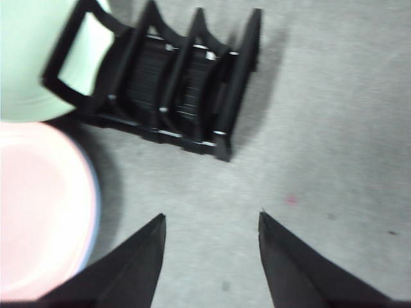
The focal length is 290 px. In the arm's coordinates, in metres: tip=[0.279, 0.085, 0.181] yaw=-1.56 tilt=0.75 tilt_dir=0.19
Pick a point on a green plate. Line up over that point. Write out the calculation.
Green plate: at (32, 63)
Where the gripper would land: (238, 244)
Gap right in the picture ≈ -0.205 m
Gap up in the picture ≈ 0.177 m
Picture right, in the arm's axes = (cos(yaw), sin(yaw)) = (cos(-1.56), sin(-1.56)) = (0.011, -1.000)
Picture up, in the arm's axes = (-sin(yaw), cos(yaw)) = (1.000, 0.011)
Move = gap right * picture right + gap up * picture up = -0.205 * (0.011, -1.000) + 0.177 * (1.000, 0.011) = (0.175, 0.207) m
Goal = tip + move = (0.279, 0.085) + (0.175, 0.207) = (0.454, 0.292) m
Distance to move = sqrt(0.175^2 + 0.207^2) = 0.271 m
Lined up before moving (within 0.02 m)? 0.271 >= 0.02, so no
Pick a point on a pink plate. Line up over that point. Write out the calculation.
Pink plate: at (39, 205)
Where the gripper would land: (238, 244)
Gap right in the picture ≈ -0.200 m
Gap up in the picture ≈ 0.037 m
Picture right, in the arm's axes = (cos(yaw), sin(yaw)) = (cos(-1.56), sin(-1.56)) = (0.011, -1.000)
Picture up, in the arm's axes = (-sin(yaw), cos(yaw)) = (1.000, 0.011)
Move = gap right * picture right + gap up * picture up = -0.200 * (0.011, -1.000) + 0.037 * (1.000, 0.011) = (0.035, 0.200) m
Goal = tip + move = (0.279, 0.085) + (0.035, 0.200) = (0.314, 0.285) m
Distance to move = sqrt(0.035^2 + 0.200^2) = 0.203 m
Lined up before moving (within 0.02 m)? 0.203 >= 0.02, so no
